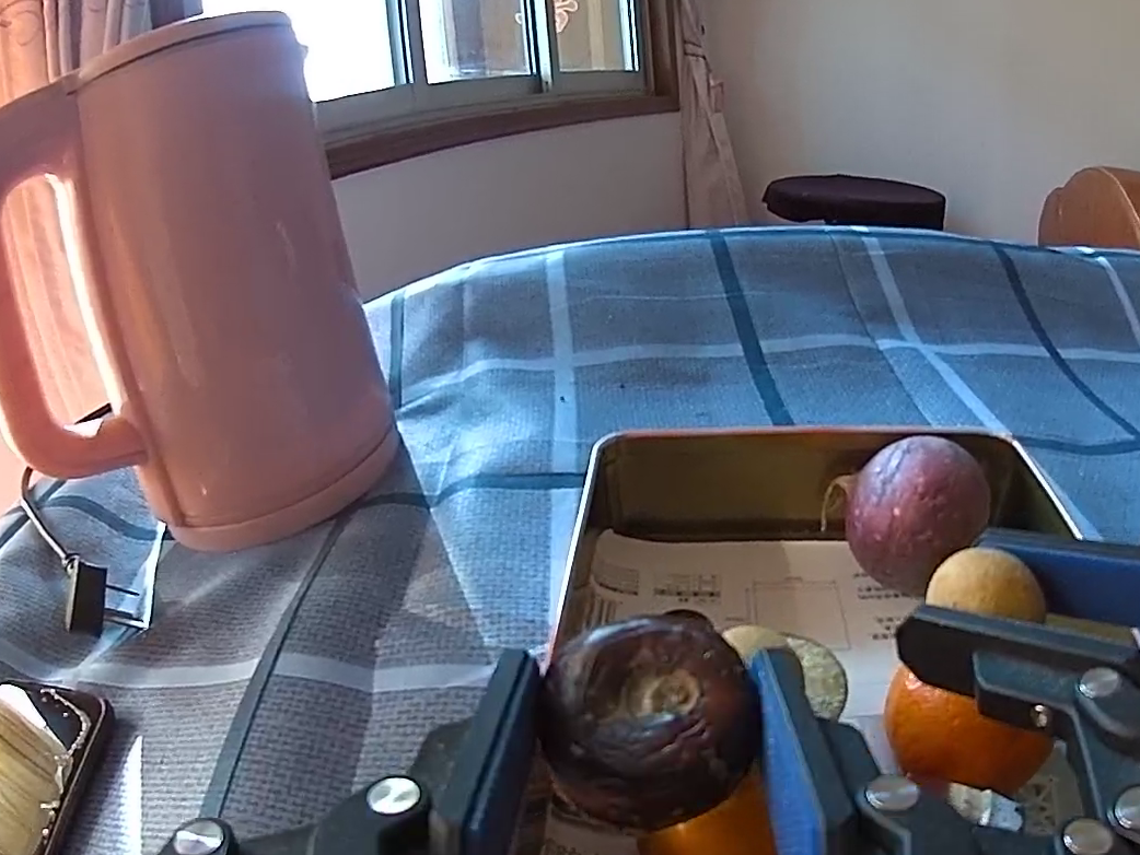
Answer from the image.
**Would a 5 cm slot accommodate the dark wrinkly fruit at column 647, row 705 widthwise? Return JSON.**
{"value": true}

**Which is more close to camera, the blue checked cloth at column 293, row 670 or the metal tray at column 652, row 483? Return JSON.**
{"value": "blue checked cloth"}

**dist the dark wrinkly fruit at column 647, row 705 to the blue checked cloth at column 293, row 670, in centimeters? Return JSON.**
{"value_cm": 14.4}

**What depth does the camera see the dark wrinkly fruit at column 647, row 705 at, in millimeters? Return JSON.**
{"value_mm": 108}

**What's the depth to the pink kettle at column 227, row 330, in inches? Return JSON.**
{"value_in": 9.1}

